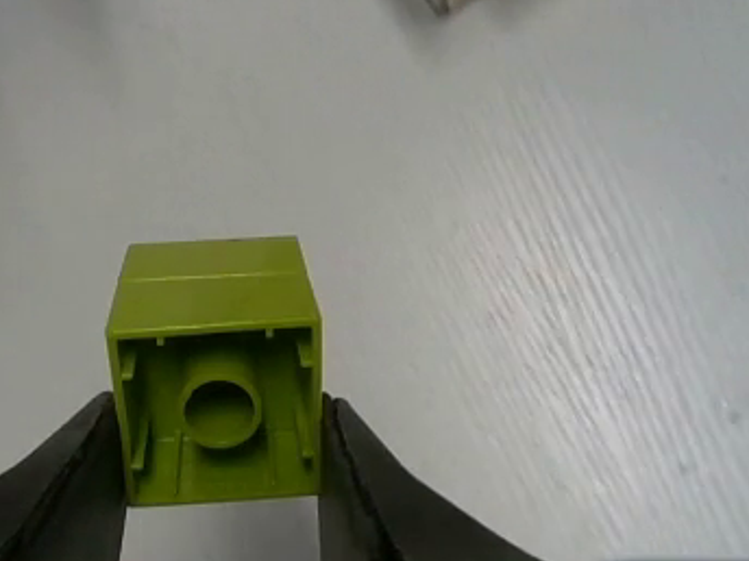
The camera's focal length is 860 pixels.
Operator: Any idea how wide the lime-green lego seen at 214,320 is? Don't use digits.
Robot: Three centimetres
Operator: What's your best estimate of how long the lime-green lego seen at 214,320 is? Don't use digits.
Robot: Five centimetres
